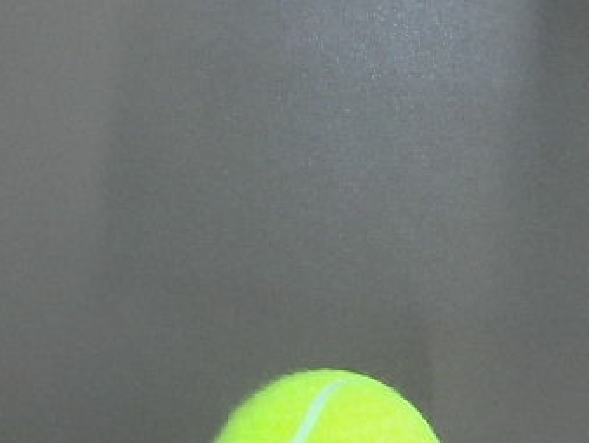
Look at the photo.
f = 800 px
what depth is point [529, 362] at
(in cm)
About 24.9 cm
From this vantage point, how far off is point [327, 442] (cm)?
About 19.3 cm
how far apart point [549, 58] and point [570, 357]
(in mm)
About 99 mm
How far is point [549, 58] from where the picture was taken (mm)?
About 265 mm
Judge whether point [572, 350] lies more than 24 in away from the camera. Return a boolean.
False
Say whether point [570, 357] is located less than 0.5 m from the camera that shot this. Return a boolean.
True
